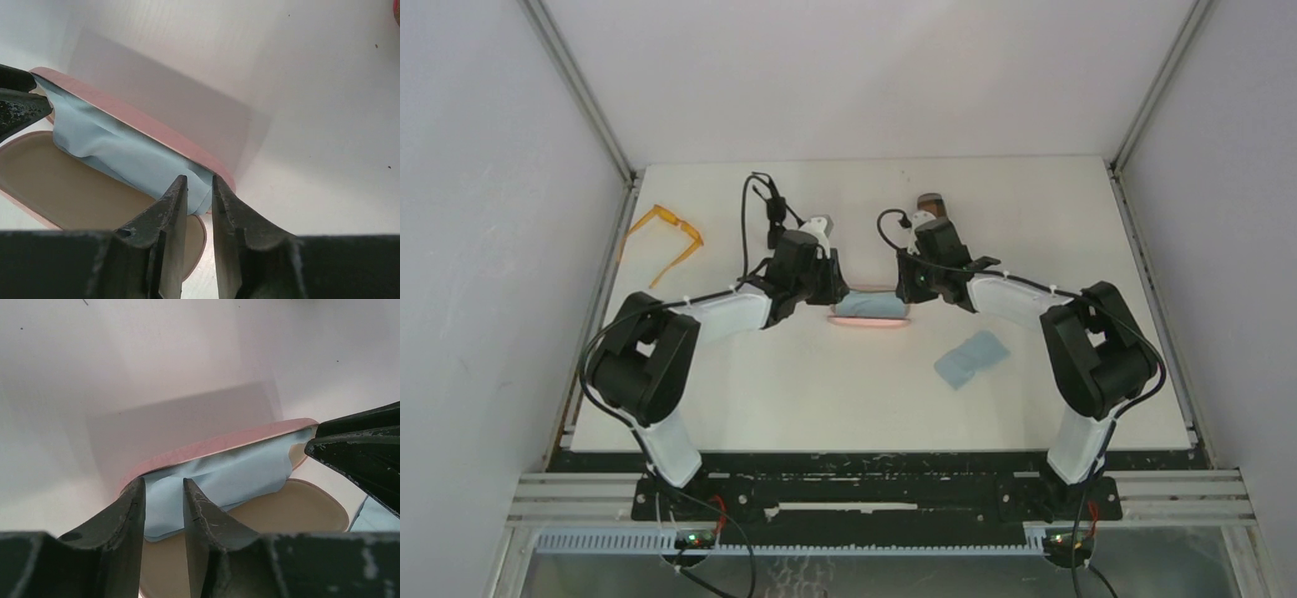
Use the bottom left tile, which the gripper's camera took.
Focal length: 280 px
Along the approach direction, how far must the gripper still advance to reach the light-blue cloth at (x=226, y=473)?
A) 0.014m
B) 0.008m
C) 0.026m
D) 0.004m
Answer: C)
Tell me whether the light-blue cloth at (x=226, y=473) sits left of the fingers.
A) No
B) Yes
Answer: A)
